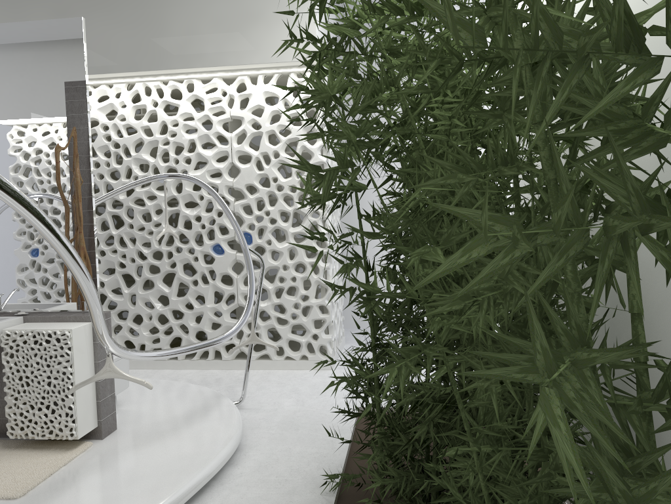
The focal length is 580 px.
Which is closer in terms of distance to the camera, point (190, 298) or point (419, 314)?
point (419, 314)

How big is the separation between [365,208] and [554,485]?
23.2 ft

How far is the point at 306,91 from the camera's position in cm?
143

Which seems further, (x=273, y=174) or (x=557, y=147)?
(x=273, y=174)

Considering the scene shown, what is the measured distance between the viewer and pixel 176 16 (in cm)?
570

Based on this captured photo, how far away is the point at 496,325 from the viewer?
1.12m

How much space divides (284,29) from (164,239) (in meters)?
2.50

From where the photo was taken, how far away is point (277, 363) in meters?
6.21

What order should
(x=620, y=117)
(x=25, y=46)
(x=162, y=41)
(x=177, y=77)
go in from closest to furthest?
(x=620, y=117) → (x=25, y=46) → (x=162, y=41) → (x=177, y=77)

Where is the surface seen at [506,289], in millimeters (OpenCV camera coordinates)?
(286, 63, 971)

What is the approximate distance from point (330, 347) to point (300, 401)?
120cm

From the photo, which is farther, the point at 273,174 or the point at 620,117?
the point at 273,174

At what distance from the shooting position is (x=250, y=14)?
5608 millimetres

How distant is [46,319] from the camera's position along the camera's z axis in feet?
12.9

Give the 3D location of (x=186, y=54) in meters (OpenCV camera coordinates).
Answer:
(-1.46, -1.94, 5.71)

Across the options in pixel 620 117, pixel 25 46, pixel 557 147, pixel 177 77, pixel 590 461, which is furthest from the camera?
pixel 177 77

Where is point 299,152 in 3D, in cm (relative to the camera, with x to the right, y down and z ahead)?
(-37, -103, 606)

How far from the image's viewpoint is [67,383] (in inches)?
144

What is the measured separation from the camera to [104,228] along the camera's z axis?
7.57 meters

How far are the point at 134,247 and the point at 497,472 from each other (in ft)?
18.6

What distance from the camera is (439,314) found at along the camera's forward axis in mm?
1244

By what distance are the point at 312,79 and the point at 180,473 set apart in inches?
92.1

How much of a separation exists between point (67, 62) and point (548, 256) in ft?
12.7
